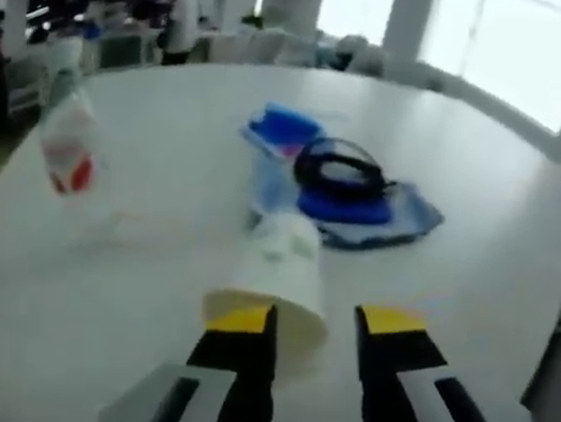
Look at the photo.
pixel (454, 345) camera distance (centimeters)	16.4
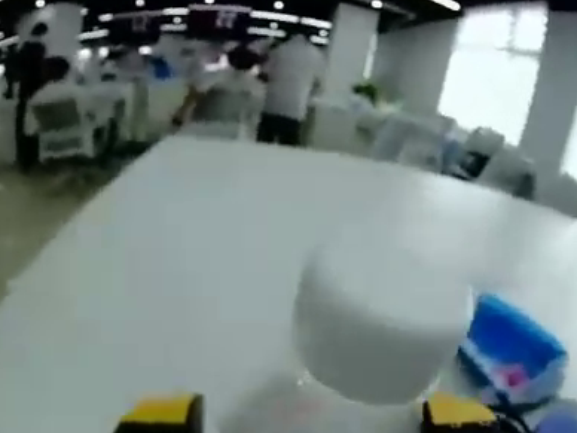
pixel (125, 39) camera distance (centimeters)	259.7
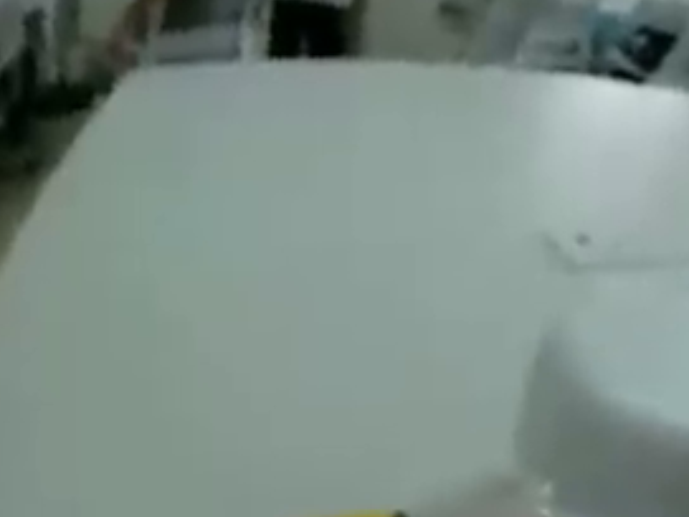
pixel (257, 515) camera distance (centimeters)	21.8
